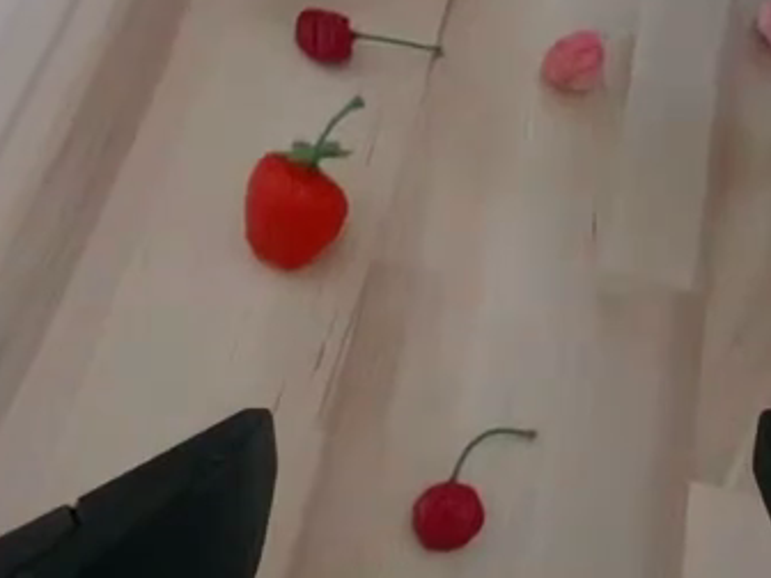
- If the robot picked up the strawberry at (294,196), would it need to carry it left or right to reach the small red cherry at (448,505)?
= right
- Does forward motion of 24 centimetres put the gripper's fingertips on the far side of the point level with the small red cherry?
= yes
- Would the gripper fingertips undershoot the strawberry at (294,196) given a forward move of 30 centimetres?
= no
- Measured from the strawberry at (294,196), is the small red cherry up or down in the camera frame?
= down
